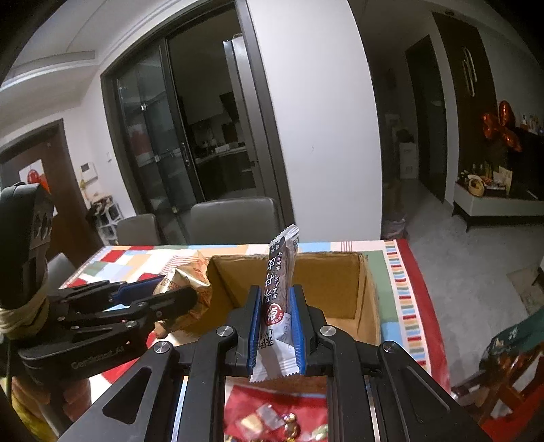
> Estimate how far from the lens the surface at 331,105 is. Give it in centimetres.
The camera is 98.1 centimetres from the surface at 331,105.
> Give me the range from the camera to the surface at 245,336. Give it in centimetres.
I'd say 7.7 centimetres.
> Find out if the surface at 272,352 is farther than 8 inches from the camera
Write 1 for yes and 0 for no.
0
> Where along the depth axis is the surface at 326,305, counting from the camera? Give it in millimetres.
Around 320 millimetres.
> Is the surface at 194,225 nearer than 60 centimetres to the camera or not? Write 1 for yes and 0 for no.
0
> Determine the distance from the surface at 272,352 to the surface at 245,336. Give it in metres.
I'd say 0.032 metres.
